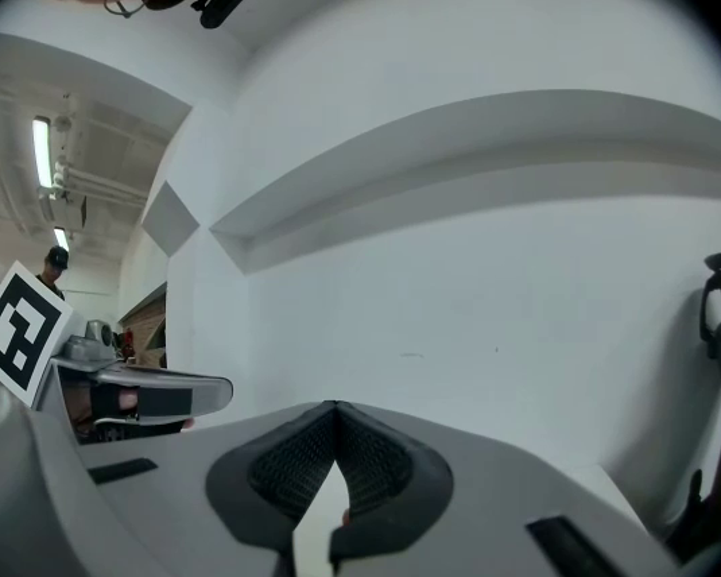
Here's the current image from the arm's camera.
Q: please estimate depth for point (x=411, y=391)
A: Approximately 15.8 inches.
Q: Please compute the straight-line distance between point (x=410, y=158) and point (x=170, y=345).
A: 41.1 inches
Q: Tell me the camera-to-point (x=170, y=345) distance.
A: About 24.0 inches from the camera.
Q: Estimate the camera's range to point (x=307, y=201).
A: It's about 21.5 inches away.
